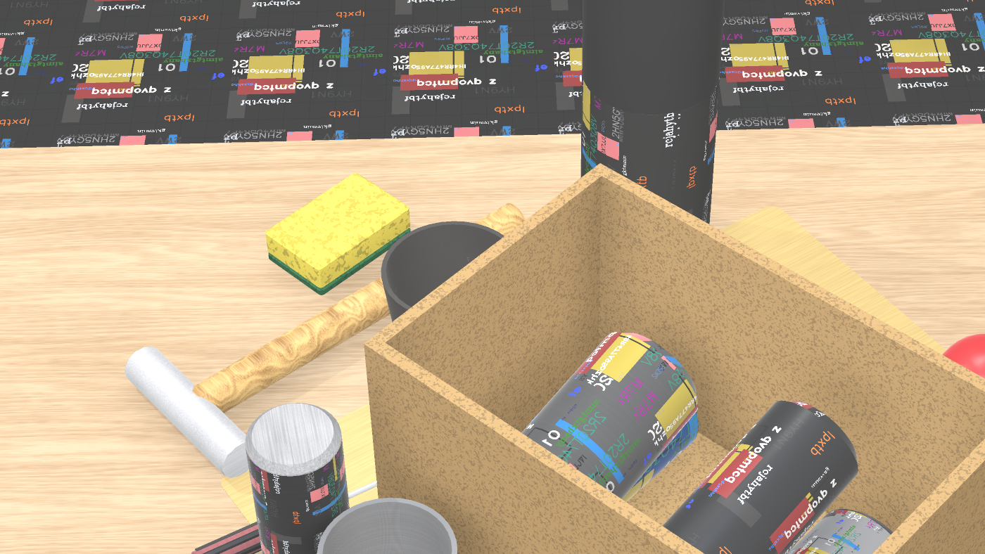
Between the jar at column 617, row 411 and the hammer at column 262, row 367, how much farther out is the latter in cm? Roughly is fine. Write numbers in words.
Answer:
nineteen centimetres
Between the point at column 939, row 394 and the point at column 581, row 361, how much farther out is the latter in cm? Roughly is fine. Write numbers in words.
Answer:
twenty centimetres
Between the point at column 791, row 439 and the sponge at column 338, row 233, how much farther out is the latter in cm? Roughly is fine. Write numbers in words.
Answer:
twenty-eight centimetres
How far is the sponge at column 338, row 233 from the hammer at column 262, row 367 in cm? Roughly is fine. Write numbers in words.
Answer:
thirteen centimetres
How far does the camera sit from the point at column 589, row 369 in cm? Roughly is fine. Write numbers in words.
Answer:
one hundred sixteen centimetres
